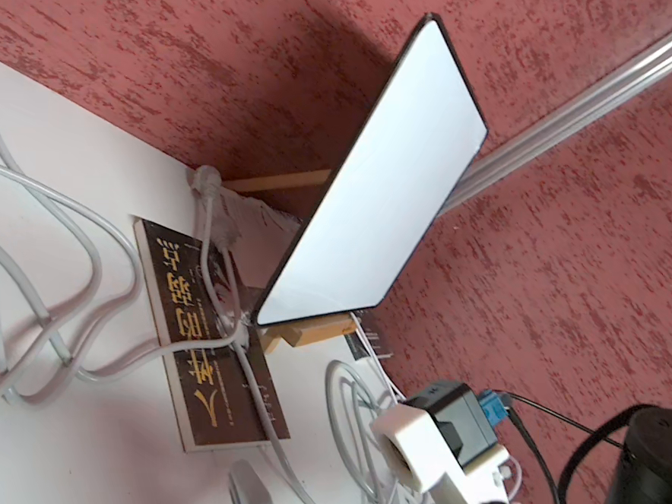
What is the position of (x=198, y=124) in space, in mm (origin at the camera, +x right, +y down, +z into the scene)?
(-166, -143, 588)

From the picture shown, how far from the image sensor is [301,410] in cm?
58.7

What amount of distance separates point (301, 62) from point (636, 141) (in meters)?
0.542

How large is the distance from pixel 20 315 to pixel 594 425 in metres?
0.764

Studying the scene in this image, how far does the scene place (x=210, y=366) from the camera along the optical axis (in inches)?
17.96

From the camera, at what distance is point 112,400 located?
0.355 m

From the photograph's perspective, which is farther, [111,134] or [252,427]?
[111,134]

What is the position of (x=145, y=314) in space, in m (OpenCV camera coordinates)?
(-0.170, 0.052, 0.431)

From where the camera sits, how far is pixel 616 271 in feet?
2.737

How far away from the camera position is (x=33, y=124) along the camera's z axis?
417 mm

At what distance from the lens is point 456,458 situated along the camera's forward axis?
25.7cm

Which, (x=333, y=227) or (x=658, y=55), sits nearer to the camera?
(x=333, y=227)

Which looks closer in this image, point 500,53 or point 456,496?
point 456,496

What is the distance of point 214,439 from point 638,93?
0.789m

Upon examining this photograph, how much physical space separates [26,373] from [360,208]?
33.9 cm

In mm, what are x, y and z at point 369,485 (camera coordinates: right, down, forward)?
(31, 259, 636)

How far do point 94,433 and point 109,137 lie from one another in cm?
30.8

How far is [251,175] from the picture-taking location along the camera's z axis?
710 millimetres

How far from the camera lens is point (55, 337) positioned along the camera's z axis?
329mm

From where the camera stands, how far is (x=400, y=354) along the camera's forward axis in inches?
37.30

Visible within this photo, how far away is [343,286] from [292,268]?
0.563 feet

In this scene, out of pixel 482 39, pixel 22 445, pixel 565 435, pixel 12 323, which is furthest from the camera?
pixel 565 435

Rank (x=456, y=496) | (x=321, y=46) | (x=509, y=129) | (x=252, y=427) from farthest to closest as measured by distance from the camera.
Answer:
(x=509, y=129)
(x=321, y=46)
(x=252, y=427)
(x=456, y=496)
